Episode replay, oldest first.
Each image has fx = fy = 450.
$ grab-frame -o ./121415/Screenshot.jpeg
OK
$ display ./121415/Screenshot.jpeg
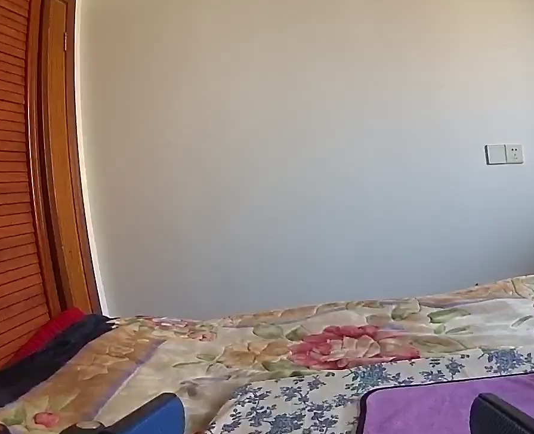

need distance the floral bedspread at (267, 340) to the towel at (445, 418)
0.547 meters

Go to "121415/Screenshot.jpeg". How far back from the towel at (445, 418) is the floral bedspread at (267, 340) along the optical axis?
0.504 meters

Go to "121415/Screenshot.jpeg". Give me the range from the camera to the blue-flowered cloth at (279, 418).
0.540 meters

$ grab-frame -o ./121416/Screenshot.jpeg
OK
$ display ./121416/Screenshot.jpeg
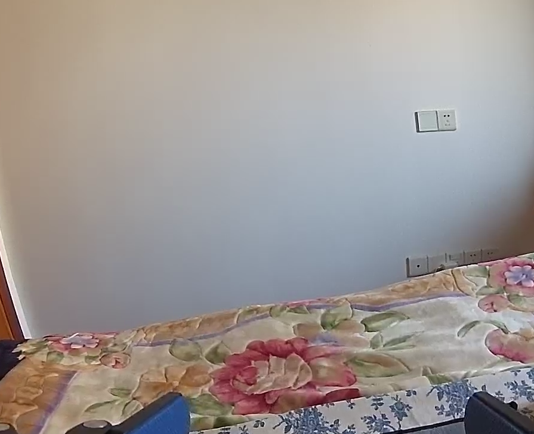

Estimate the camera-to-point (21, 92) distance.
1.612 meters

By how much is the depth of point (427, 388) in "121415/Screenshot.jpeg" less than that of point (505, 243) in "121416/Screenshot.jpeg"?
1.126 meters

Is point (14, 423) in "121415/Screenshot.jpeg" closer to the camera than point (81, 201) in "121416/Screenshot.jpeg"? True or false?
True

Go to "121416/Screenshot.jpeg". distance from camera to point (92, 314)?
1.760 meters

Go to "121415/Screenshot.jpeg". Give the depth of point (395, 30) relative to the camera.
1.707 meters

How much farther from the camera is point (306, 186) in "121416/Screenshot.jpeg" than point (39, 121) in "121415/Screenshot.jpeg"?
0.686 meters

